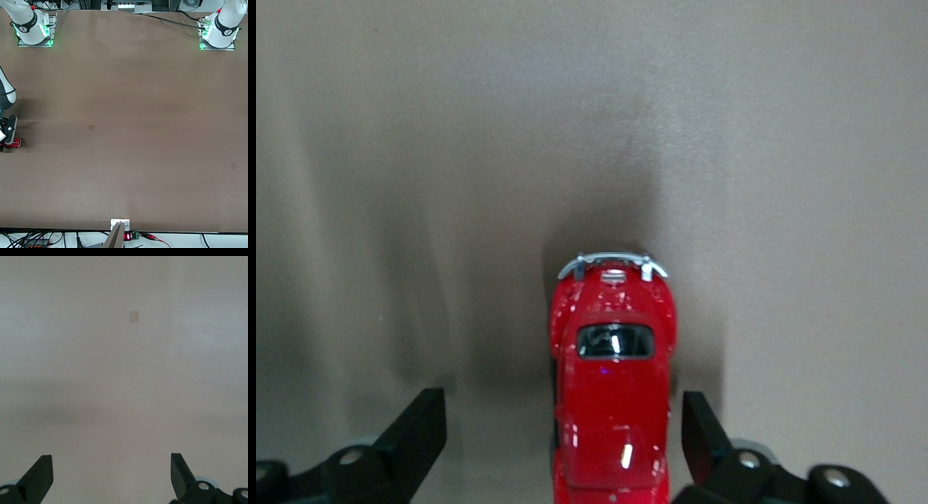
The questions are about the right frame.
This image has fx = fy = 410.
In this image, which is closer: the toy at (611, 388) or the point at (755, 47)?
The toy at (611, 388)
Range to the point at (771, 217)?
15.8 centimetres
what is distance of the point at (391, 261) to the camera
15.7 centimetres
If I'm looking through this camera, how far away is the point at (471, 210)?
15.4 centimetres
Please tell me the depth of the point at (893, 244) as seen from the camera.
16.1 centimetres
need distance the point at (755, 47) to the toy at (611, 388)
12.9 centimetres
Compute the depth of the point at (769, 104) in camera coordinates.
15.0 centimetres
